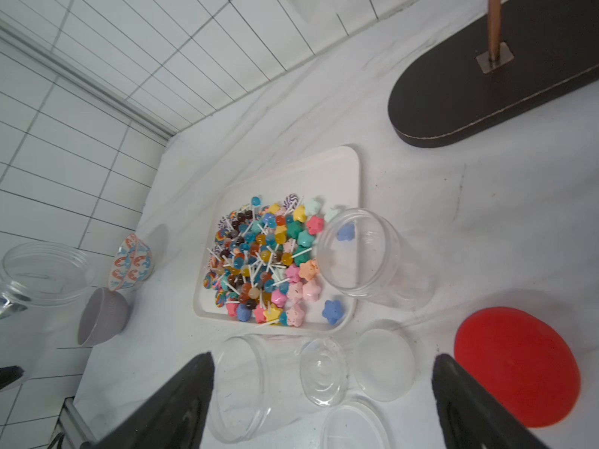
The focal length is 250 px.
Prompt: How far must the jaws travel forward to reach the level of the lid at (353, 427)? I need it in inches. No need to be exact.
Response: 3 inches.

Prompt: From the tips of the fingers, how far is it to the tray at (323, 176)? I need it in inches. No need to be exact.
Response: 11 inches.

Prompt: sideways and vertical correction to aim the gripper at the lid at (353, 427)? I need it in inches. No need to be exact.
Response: 1 inch to the right, 7 inches down.

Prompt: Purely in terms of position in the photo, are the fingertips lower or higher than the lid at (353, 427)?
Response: The fingertips are higher in the photo.

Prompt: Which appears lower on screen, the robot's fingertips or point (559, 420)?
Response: In the 2D image, point (559, 420) appears lower than the robot's fingertips.

